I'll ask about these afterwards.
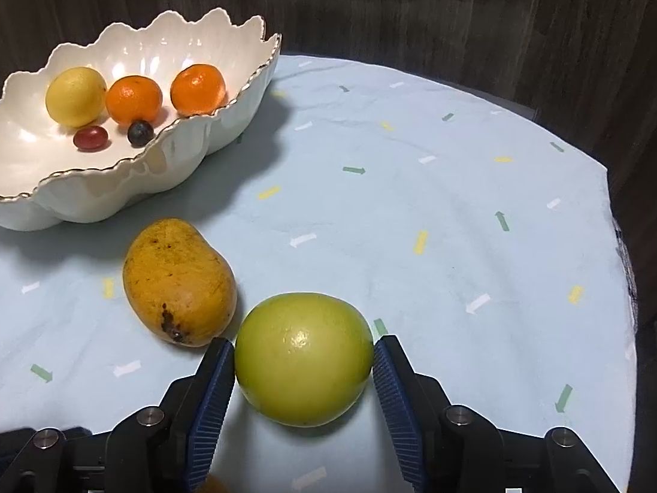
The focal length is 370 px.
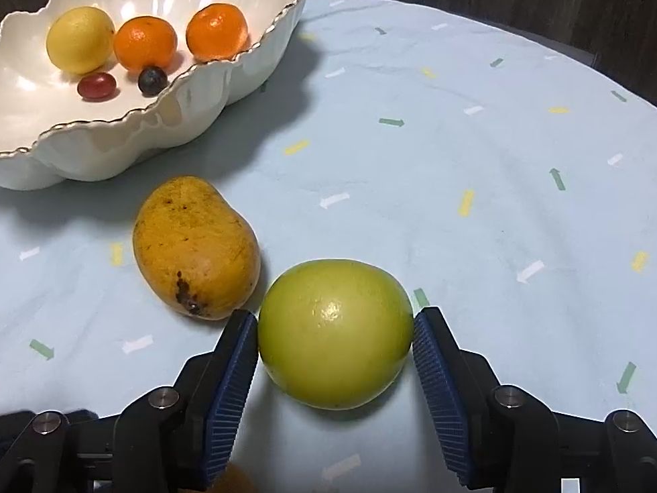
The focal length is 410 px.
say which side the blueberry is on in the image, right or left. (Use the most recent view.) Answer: left
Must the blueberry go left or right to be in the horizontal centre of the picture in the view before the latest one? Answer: right
